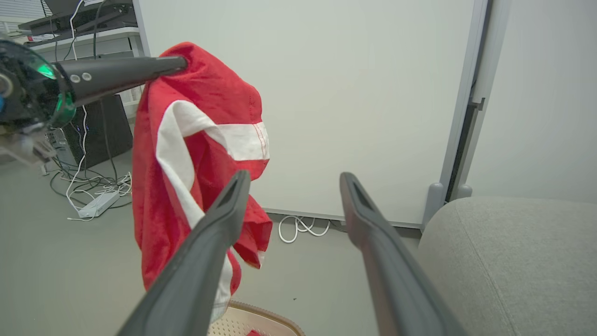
Of the two, pixel (x=407, y=25) and pixel (x=496, y=210), the one nearest the camera is pixel (x=496, y=210).
Comparing pixel (x=58, y=218) and pixel (x=284, y=76), the smaller distance from the camera belongs to pixel (x=284, y=76).
From the viewpoint of this photo, pixel (x=446, y=33) is 0.540 m away.
The distance from the camera to pixel (x=442, y=90) comes out to 0.593 m.
Pixel (x=248, y=70) sits 0.699 m from the camera.
